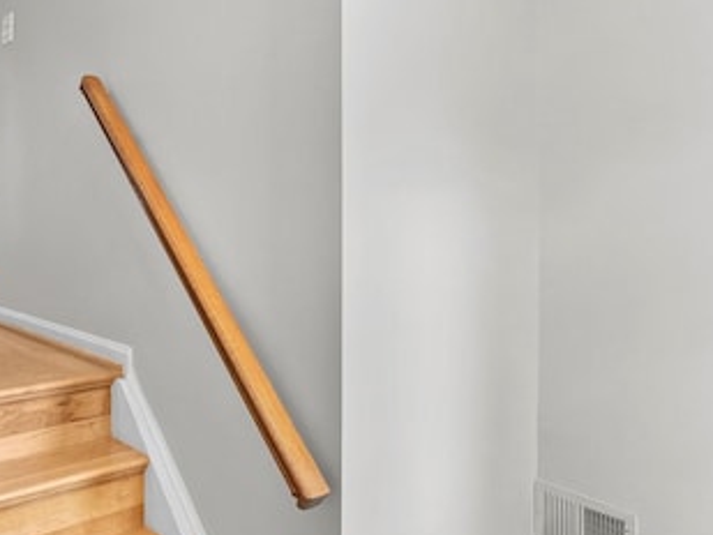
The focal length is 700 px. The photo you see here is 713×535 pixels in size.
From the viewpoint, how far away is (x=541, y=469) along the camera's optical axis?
187 centimetres

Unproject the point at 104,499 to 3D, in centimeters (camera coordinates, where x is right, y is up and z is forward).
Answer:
(-66, -60, 195)

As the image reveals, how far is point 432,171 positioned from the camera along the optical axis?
5.11 ft

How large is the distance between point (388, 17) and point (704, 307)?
92 centimetres

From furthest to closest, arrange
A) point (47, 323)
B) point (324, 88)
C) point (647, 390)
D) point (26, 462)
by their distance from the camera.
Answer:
1. point (47, 323)
2. point (26, 462)
3. point (647, 390)
4. point (324, 88)

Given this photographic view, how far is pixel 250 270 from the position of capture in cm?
162

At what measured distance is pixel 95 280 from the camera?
2.28m

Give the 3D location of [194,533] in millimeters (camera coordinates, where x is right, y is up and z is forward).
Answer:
(-398, -646, 1832)

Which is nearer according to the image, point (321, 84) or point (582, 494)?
point (321, 84)

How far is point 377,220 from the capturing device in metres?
1.44

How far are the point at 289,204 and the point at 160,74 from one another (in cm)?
68

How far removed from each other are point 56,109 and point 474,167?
1.62 meters

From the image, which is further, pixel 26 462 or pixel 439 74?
pixel 26 462

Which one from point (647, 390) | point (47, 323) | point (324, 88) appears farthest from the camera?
point (47, 323)

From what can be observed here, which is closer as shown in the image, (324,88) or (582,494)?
(324,88)

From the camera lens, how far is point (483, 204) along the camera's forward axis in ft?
5.50

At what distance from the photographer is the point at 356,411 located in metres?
1.45

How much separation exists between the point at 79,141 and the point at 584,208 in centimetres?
164

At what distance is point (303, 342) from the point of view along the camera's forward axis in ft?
4.91

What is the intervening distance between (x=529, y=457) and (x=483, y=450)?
8.0 inches

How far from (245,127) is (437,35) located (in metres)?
0.49

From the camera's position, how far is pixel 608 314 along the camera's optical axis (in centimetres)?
171

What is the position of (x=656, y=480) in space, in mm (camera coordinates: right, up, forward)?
(668, -465, 1645)
